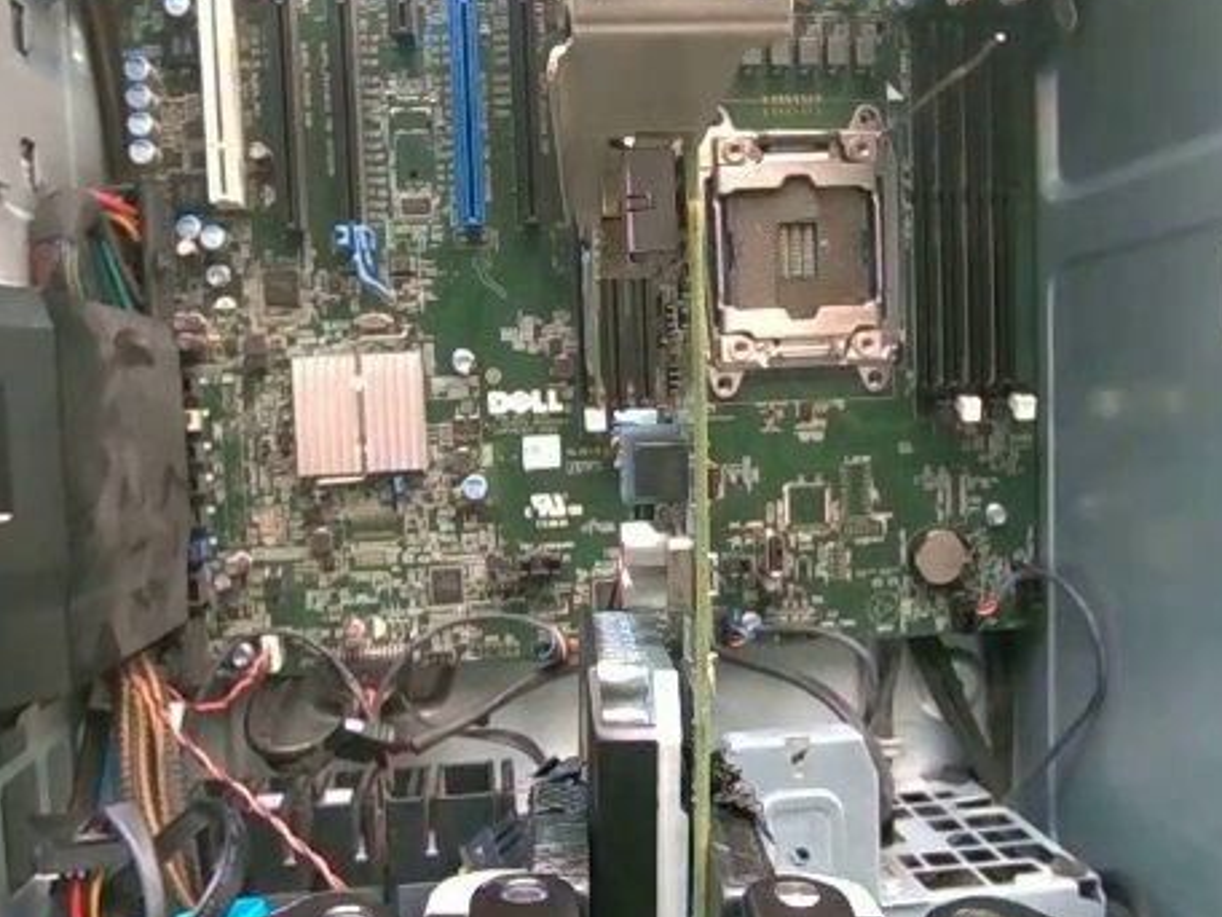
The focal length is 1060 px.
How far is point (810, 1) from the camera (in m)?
0.372
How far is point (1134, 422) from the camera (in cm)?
33.7
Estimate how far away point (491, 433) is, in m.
0.375
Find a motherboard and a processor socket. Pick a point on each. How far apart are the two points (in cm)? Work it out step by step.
Motherboard: pixel (440, 376), depth ≈ 37.2 cm
Processor socket: pixel (802, 202), depth ≈ 37.7 cm
Offset across the image ≈ 14.3 cm
Depth offset = 37.7 - 37.2 = 0.5 cm
Distance = sqrt(offset across the image^2 + depth offset^2) = sqrt(14.3^2 + 0.5^2) = 14.3 cm
